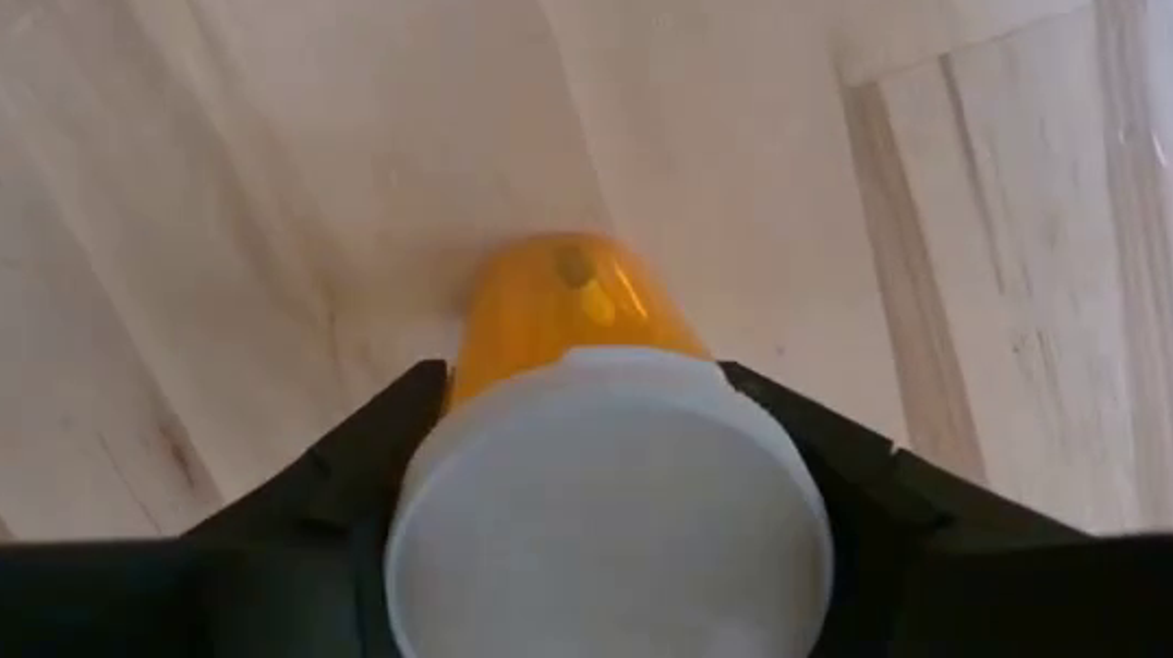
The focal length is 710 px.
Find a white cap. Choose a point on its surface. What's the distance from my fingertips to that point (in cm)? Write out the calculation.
Where the fingertips would meet: pixel (591, 387), depth ≈ 10.9 cm
White cap: pixel (613, 528), depth ≈ 6.6 cm
Ahead = object depth - fingertip depth = 6.6 - 10.9 = -4.3 cm
Right of the fingertips ≈ -0.2 cm
Down from the fingertips ≈ 0.6 cm
Total distance = sqrt(ahead^2 + right^2 + down^2) = sqrt((-4.3)^2 + (-0.2)^2 + 0.6^2) = 4.3 cm
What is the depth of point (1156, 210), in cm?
12.7
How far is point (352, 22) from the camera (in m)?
0.114
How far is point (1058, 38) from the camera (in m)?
0.118
